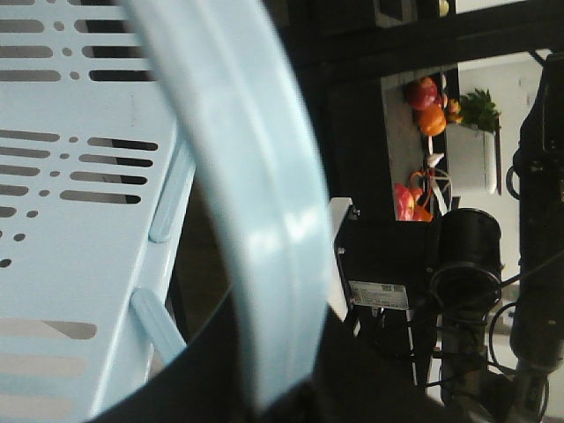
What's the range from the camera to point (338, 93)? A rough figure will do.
about 0.83m
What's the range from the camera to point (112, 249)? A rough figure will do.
about 0.22m
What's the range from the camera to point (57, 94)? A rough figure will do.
about 0.28m
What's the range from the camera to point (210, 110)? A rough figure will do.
about 0.05m
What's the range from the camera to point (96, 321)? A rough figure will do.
about 0.19m
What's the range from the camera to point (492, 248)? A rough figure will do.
about 0.46m
